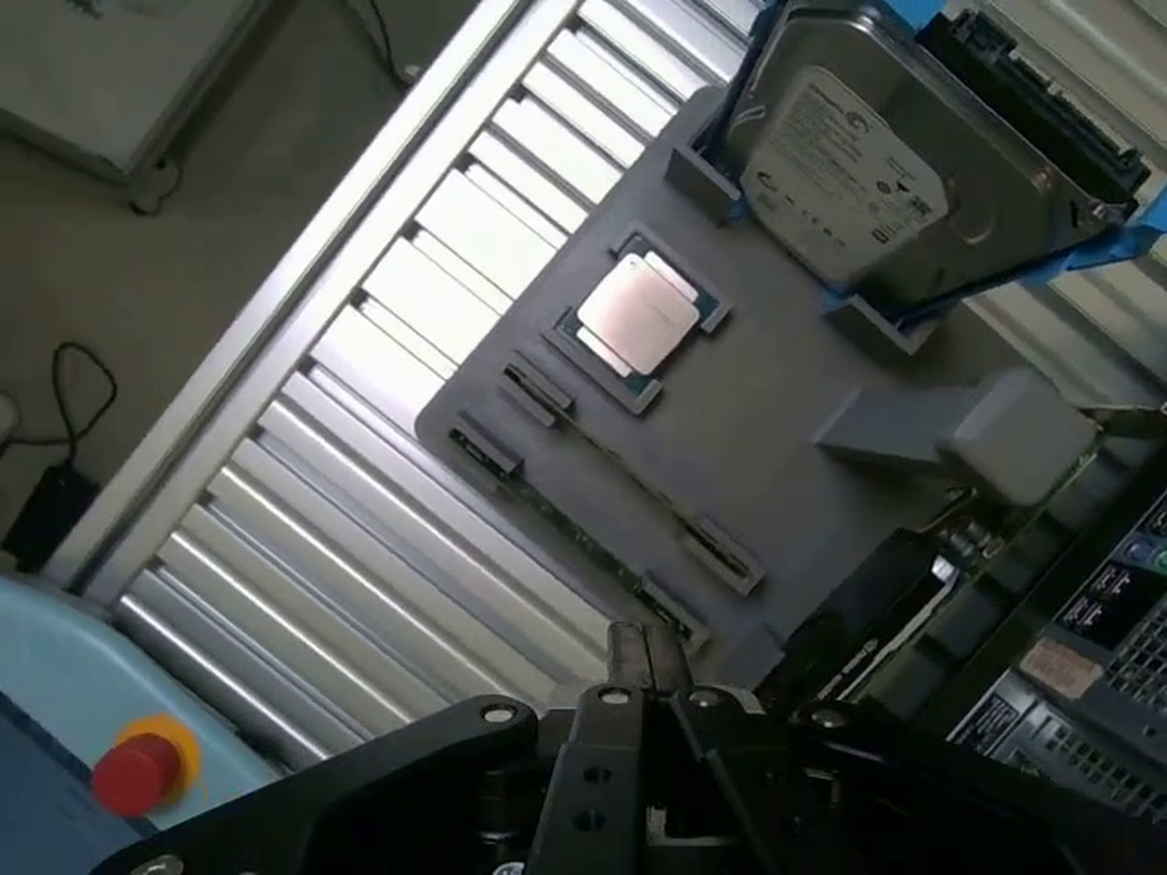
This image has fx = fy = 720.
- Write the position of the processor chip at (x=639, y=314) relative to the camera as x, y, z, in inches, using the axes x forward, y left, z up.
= 12.1, -1.0, 2.2
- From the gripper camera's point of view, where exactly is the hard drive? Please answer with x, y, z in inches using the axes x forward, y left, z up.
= 8.0, -3.7, 3.2
